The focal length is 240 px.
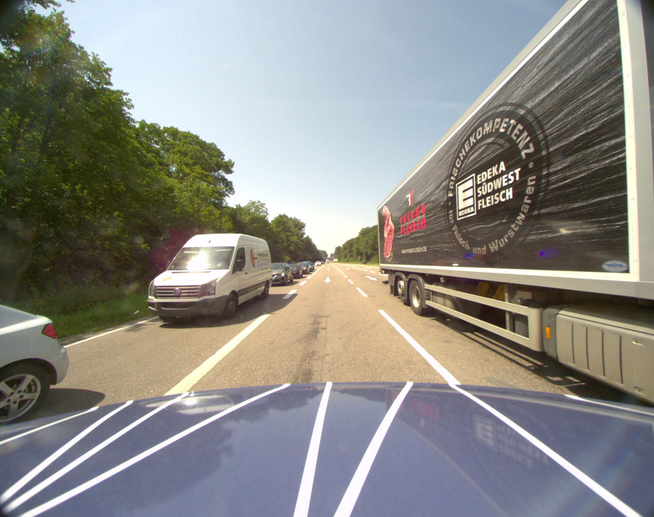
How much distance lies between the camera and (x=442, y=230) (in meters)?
4.52

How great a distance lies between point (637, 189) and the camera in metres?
1.71

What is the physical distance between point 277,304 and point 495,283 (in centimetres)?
763

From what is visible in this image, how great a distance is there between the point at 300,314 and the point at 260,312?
5.11 ft

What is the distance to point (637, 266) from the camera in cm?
180

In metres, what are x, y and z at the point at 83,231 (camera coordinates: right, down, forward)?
(-13.33, -1.46, 13.31)

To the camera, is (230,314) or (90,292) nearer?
(230,314)

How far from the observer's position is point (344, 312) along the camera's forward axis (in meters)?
7.59

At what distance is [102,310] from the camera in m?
8.08

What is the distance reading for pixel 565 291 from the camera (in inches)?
88.2

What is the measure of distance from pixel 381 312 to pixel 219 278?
4832 millimetres

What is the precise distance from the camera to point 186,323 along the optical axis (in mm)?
6968

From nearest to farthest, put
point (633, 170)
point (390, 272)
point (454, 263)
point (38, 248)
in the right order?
point (633, 170) < point (454, 263) < point (390, 272) < point (38, 248)

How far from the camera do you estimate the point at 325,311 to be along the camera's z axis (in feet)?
25.6

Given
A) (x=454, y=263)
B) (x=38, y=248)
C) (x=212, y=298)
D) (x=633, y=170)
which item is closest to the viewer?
(x=633, y=170)

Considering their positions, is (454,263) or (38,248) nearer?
(454,263)

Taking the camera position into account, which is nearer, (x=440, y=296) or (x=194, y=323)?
(x=440, y=296)

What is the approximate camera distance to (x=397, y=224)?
7.51m

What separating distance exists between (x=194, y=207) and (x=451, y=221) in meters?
30.0

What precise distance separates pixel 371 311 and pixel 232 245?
487 cm

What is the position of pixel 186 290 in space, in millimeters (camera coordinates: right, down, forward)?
(-3362, 776, 5785)

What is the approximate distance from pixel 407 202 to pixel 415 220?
799 mm

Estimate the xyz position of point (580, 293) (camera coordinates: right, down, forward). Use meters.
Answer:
(2.27, 0.31, 2.09)
